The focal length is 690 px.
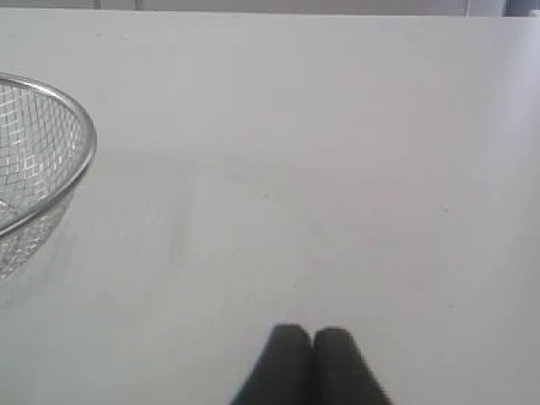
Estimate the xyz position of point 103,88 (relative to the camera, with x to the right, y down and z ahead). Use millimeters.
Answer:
(-135, -93, 576)

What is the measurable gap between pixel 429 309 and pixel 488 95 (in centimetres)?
26.7

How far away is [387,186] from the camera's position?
45.1cm

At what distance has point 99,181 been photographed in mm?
461

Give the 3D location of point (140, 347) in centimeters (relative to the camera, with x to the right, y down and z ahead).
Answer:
(-6.2, 6.9, 33.9)

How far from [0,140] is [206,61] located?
214mm

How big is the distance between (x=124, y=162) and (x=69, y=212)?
6.4cm

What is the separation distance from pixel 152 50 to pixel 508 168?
342 millimetres

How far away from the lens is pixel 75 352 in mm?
338

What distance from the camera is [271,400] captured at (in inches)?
3.55

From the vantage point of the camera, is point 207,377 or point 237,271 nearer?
point 207,377

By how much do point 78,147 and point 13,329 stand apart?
11.8cm

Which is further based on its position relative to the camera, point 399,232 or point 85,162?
point 399,232

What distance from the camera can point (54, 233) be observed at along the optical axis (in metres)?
0.410

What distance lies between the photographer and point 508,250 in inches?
15.59

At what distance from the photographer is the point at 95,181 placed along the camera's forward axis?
46.1cm

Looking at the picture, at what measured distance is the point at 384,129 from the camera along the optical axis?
1.688 ft

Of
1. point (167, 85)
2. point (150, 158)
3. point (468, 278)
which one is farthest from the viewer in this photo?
point (167, 85)

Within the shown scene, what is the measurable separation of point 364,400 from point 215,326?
264mm

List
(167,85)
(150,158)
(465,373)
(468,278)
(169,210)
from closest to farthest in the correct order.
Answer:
1. (465,373)
2. (468,278)
3. (169,210)
4. (150,158)
5. (167,85)

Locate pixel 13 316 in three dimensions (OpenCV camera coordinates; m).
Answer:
(-0.128, 0.057, 0.358)

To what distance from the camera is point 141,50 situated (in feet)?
2.110

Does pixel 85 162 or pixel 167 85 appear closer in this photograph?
pixel 85 162
